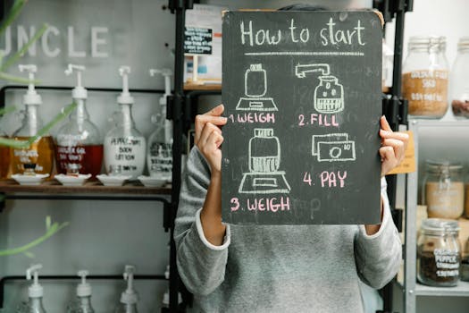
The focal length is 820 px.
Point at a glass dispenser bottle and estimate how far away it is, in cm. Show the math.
Location: (79, 136)
Endpoints: (77, 65), (80, 173)
Size in pixels = √((80 − 77)² + (173 − 65)²) = 108 px
True size ≈ 30.0 cm
Depth = focal length × true size / size in pixels = 820 × 30.0 / 108 = 227.8 cm
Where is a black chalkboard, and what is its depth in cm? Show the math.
Location: (302, 118)
Endpoints: (298, 224), (304, 12)
Size in pixels = √((304 − 298)² + (224 − 12)²) = 212 px
True size ≈ 44.7 cm
Depth = focal length × true size / size in pixels = 820 × 44.7 / 212 = 172.9 cm
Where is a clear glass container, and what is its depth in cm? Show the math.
Location: (426, 77)
Endpoints: (425, 37), (426, 117)
Size in pixels = √((426 − 425)² + (117 − 37)²) = 80 px
True size ≈ 21.6 cm
Depth = focal length × true size / size in pixels = 820 × 21.6 / 80 = 221.4 cm
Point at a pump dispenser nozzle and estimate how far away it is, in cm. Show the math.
Location: (31, 90)
Endpoints: (28, 64), (33, 104)
Size in pixels = √((33 − 28)² + (104 − 64)²) = 40 px
True size ≈ 11.0 cm
Depth = focal length × true size / size in pixels = 820 × 11.0 / 40 = 225.5 cm
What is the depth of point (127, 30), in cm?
244.6
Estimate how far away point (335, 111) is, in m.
1.739
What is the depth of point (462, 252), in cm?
225.1
